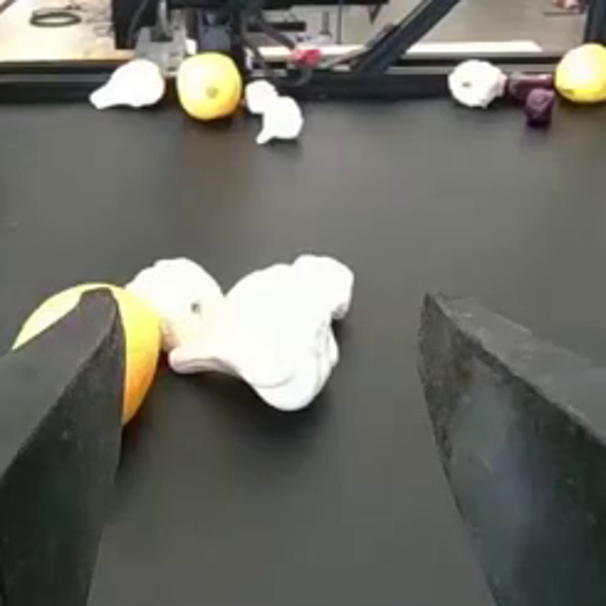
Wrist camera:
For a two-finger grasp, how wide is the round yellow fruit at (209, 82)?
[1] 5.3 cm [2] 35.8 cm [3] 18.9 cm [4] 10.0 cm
1
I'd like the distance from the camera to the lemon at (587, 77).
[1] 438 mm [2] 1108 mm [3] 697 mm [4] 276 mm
3
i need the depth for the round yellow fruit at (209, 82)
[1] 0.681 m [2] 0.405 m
1
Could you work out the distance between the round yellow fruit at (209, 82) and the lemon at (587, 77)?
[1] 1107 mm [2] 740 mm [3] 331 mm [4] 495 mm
3
